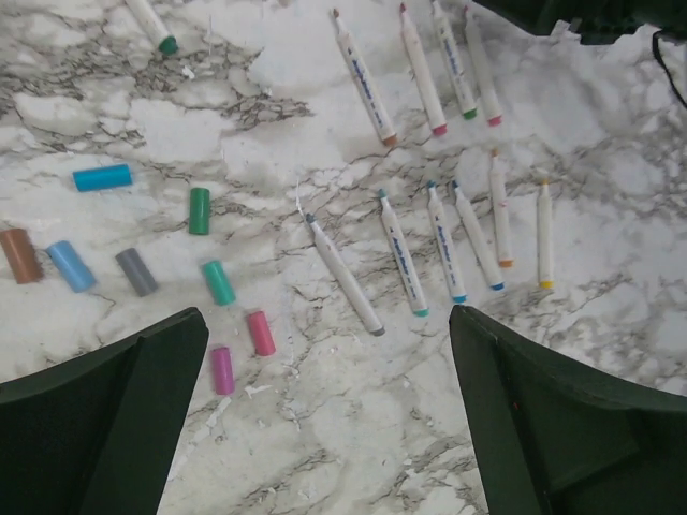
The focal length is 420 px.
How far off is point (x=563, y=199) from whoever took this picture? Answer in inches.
It's 17.7 in away.
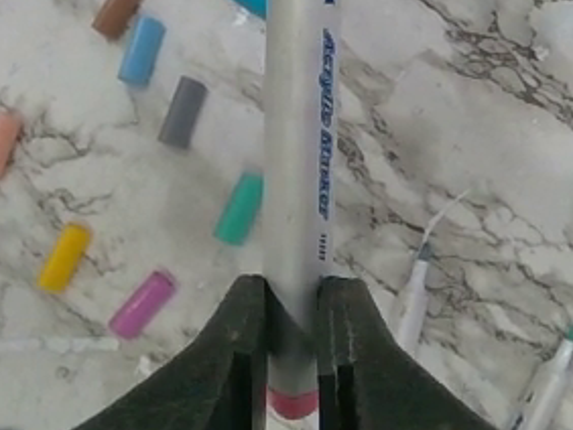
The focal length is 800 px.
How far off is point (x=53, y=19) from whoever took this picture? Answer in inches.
It's 15.0 in away.
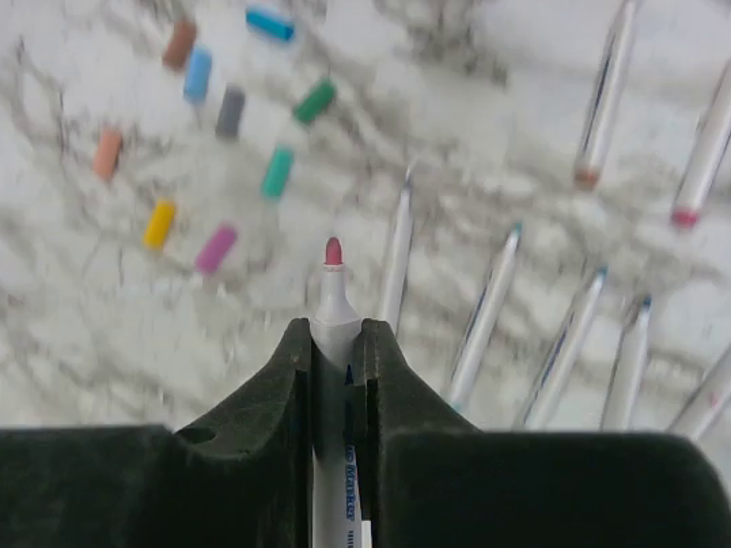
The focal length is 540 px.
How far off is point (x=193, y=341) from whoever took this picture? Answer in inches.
It's 13.2 in away.
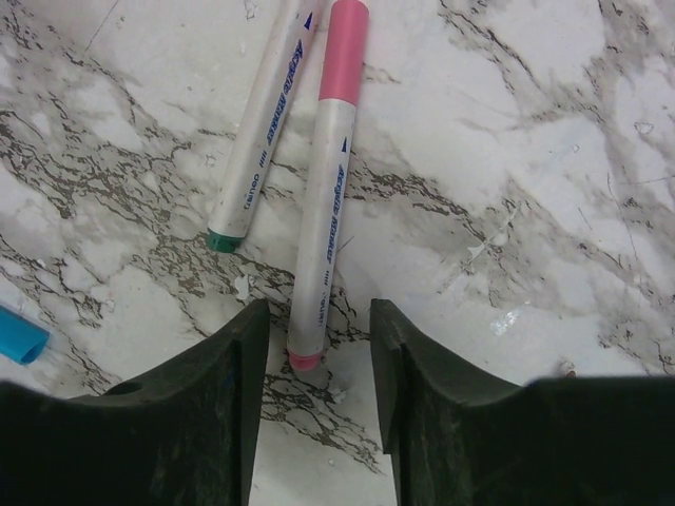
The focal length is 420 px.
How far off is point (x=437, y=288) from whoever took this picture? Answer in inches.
It's 6.0 in away.
